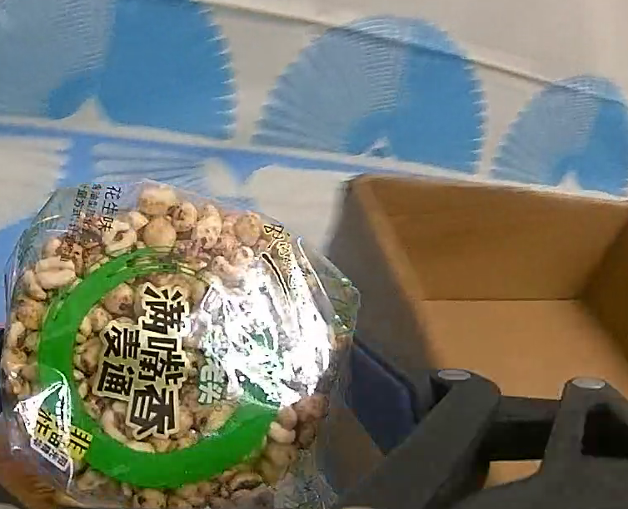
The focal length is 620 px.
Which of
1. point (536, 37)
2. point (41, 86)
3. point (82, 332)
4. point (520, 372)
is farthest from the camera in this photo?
point (536, 37)

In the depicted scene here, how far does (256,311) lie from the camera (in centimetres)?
13.1

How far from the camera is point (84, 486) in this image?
0.372 ft

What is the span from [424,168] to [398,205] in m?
0.290

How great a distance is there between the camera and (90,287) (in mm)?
124

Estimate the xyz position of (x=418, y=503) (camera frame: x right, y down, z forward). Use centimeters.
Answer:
(1.4, 3.0, 7.0)

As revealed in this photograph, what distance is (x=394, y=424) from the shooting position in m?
0.113

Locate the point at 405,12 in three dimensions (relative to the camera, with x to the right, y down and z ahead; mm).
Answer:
(101, -244, 598)

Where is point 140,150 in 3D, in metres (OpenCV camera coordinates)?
(-0.162, -0.098, 0.559)

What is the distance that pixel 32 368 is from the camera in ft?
0.381

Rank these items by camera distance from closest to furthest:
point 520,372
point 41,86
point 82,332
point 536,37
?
point 82,332 < point 520,372 < point 41,86 < point 536,37

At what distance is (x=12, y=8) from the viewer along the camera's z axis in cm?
46.2

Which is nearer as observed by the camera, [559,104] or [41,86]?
[41,86]

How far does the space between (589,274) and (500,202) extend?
15.5 cm

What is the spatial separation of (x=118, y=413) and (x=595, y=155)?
0.799m

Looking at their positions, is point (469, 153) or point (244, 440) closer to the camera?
point (244, 440)

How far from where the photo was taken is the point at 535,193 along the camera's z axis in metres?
0.447

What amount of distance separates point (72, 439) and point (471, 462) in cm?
7.7

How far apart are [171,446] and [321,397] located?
3.4 centimetres

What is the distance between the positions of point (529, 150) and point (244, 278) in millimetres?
675

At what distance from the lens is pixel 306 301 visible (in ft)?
0.456

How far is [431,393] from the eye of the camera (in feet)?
0.353
